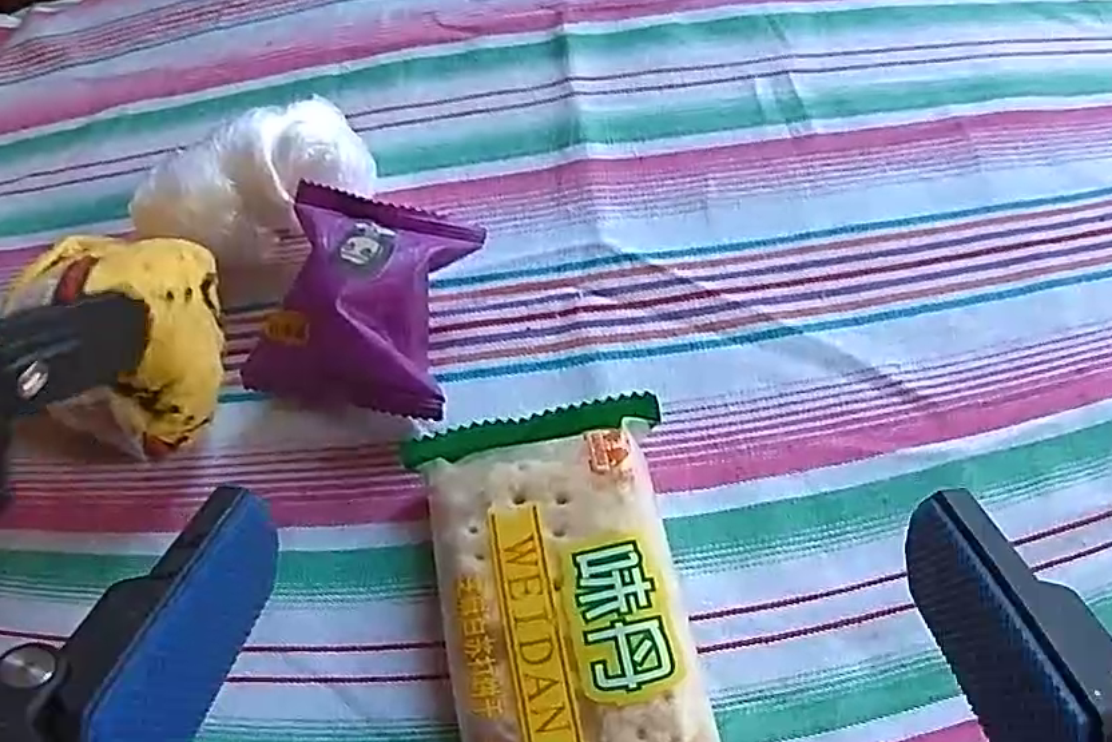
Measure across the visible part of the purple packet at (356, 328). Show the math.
Real span: about 5.4 cm
Edges: (338, 403), (389, 203)
Apparent span = sqrt((389 - 338)^2 + (403 - 203)^2) = 206 px
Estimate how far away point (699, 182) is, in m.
0.249
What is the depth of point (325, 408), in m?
0.210
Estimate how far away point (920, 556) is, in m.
0.105
